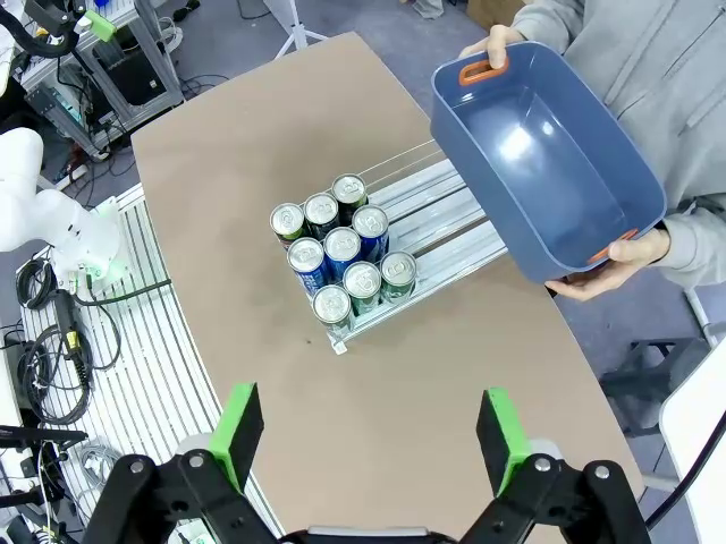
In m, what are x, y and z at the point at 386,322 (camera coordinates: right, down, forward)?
(0.040, 0.067, 0.675)

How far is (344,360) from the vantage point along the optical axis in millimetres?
662

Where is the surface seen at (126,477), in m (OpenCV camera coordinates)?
(-0.059, 0.049, 0.082)

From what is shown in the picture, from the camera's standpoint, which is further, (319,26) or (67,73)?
(319,26)

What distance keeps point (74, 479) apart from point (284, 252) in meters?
0.76

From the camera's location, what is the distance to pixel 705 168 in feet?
1.19

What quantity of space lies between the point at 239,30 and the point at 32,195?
1.97 metres

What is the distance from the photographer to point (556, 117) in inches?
18.86

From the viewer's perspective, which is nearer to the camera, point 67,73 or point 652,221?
point 652,221

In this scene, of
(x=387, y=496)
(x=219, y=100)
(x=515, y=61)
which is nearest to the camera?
(x=515, y=61)

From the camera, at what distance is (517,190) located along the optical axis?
0.47m

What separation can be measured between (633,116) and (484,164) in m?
0.25

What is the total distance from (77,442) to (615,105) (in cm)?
117.1

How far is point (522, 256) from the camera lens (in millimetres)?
430

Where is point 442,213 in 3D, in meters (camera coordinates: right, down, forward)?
(0.146, -0.124, 0.720)

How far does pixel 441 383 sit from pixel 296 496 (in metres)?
0.31

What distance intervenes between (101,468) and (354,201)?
2.647 feet

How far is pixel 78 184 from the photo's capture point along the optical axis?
5.794 feet

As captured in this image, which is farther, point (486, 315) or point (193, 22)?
point (193, 22)

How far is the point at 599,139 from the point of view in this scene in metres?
0.43

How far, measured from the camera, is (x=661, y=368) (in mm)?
1115

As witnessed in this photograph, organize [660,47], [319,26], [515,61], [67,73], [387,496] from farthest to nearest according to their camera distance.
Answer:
[319,26]
[67,73]
[387,496]
[515,61]
[660,47]

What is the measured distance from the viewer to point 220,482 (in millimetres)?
86
